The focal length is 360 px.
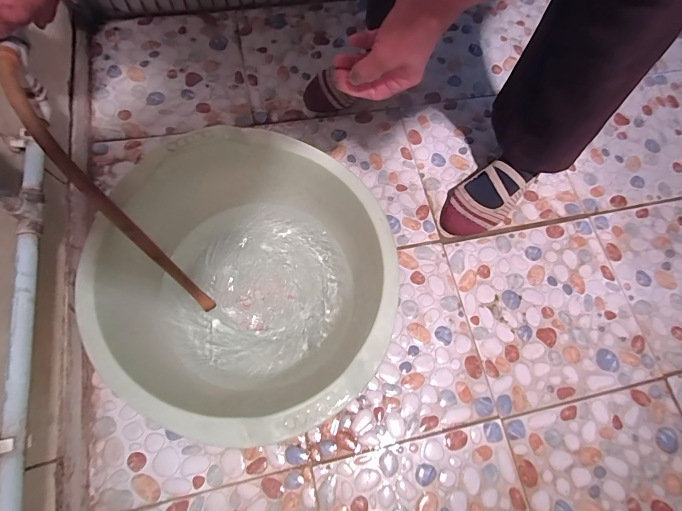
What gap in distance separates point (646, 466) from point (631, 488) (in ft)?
0.144

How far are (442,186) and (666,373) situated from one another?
1.657 feet

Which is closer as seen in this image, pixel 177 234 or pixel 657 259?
pixel 177 234

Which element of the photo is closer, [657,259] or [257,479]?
[257,479]

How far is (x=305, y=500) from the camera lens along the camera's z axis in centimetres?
52.4

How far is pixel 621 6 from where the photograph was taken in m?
0.367

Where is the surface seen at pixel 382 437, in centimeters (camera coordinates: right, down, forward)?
(6.5, 28.0, 56.0)

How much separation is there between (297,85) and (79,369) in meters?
0.644

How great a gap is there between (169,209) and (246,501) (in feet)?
1.437

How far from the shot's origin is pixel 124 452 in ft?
1.723

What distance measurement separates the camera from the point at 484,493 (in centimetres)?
54.6

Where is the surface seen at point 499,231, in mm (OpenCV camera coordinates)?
(306, -46, 699)

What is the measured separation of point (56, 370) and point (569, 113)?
764 mm

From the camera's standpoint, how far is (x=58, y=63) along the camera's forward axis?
63.7cm

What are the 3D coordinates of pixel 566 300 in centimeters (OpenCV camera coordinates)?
(41.2, 8.2, 66.5)

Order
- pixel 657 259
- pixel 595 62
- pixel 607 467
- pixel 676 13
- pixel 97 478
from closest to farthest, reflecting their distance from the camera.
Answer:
pixel 676 13, pixel 595 62, pixel 97 478, pixel 607 467, pixel 657 259

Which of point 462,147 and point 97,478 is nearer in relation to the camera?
point 97,478

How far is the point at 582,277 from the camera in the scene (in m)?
0.681

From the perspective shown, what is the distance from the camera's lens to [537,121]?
1.745 feet

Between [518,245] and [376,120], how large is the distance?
377mm

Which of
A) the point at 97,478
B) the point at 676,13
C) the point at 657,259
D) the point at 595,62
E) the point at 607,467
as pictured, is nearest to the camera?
the point at 676,13

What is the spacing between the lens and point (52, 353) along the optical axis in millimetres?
484

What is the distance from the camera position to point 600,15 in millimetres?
394
